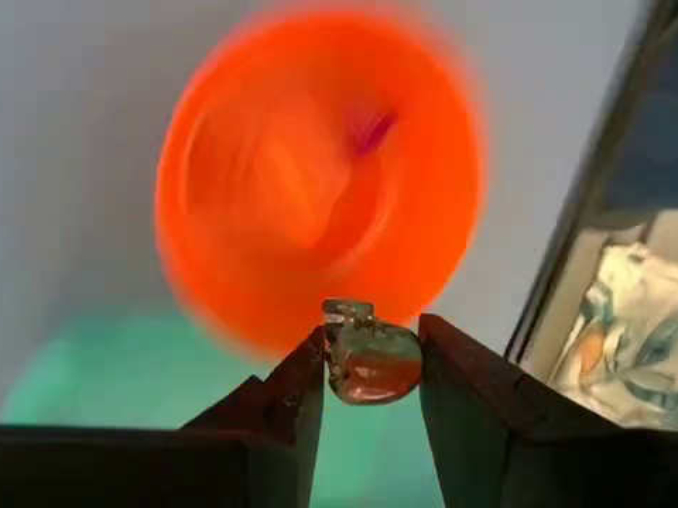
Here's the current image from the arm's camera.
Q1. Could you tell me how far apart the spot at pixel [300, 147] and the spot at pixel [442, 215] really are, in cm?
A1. 6.3 cm

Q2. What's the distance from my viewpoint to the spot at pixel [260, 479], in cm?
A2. 3.8 cm

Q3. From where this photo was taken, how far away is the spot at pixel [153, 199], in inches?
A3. 6.5 in

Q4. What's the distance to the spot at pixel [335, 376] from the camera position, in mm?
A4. 94 mm

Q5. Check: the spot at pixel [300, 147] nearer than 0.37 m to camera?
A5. Yes

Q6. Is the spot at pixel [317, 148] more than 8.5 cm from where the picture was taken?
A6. Yes

